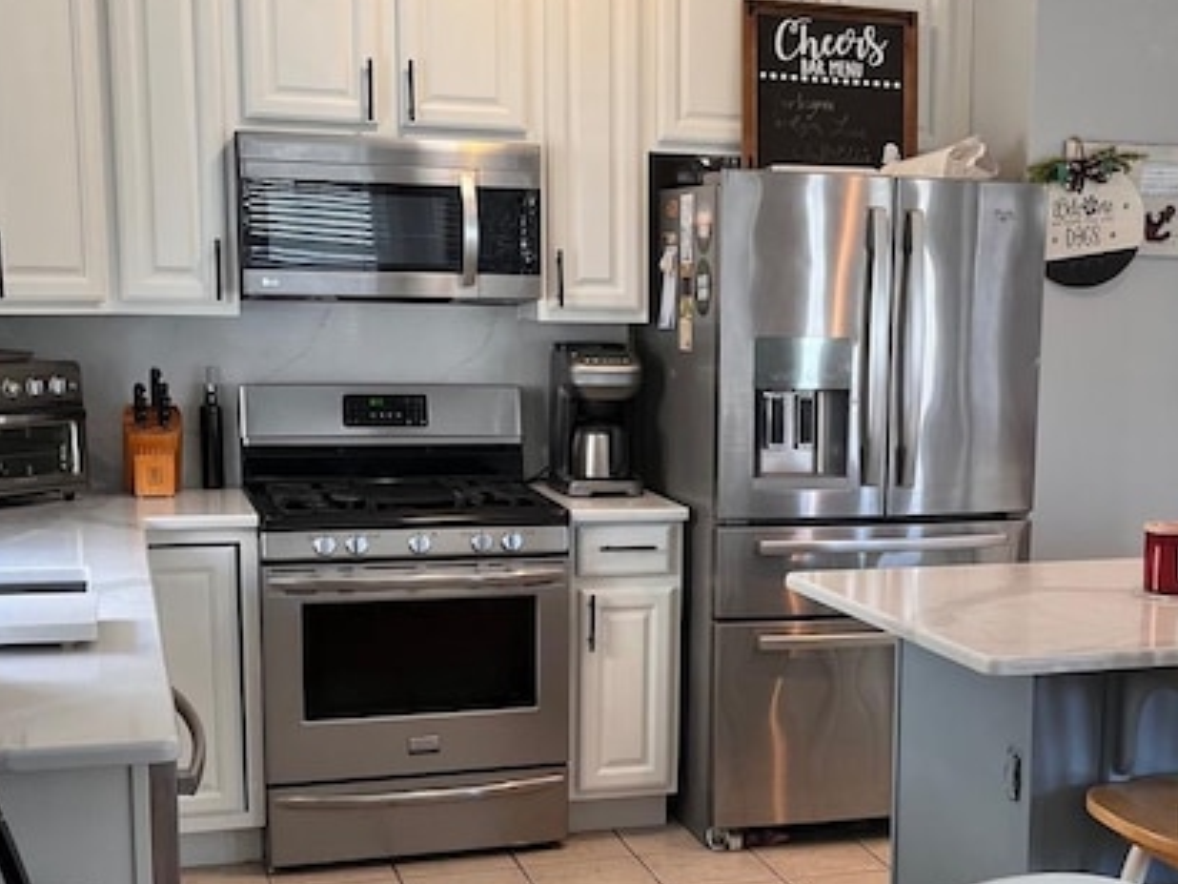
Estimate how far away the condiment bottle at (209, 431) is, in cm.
479.7
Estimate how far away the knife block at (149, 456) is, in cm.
455.9
